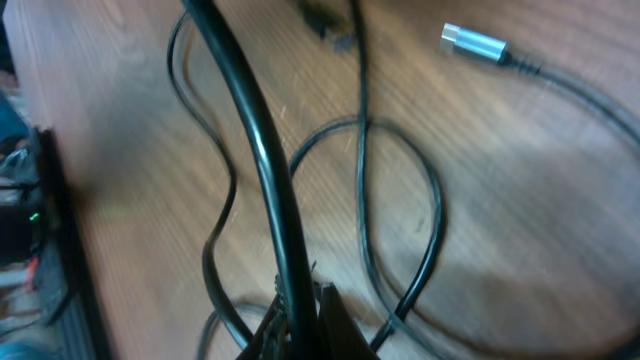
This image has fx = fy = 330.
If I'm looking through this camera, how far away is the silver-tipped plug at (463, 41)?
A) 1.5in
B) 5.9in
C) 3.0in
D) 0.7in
B
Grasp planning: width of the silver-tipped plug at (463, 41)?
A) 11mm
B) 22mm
A
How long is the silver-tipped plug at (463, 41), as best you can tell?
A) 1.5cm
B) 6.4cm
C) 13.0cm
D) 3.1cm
D
